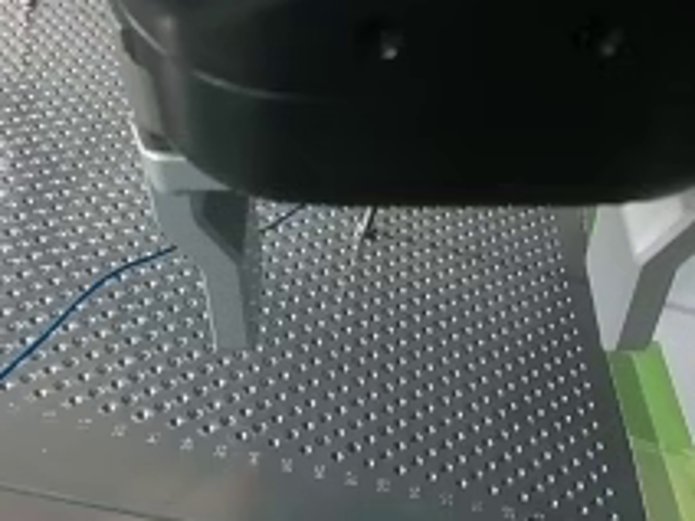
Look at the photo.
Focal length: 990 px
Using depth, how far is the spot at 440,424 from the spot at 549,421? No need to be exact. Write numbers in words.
eight centimetres
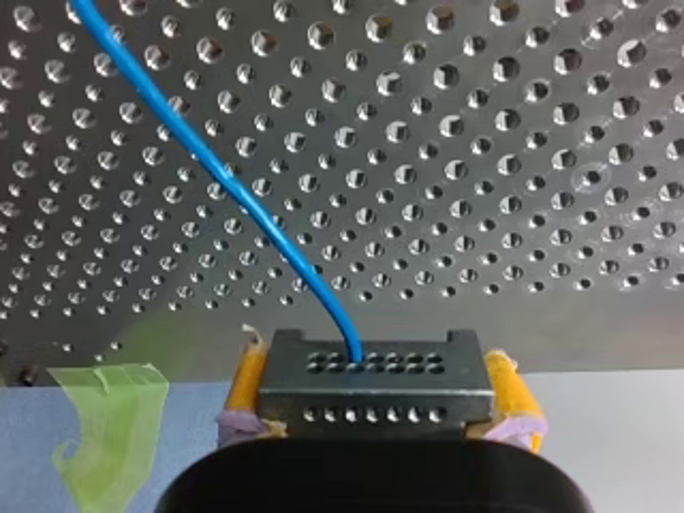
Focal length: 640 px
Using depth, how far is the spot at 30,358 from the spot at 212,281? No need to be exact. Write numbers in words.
fifteen centimetres
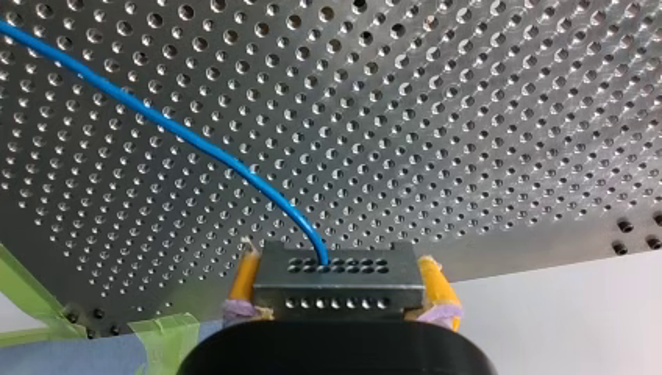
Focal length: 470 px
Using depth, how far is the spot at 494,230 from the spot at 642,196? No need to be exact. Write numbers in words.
twelve centimetres
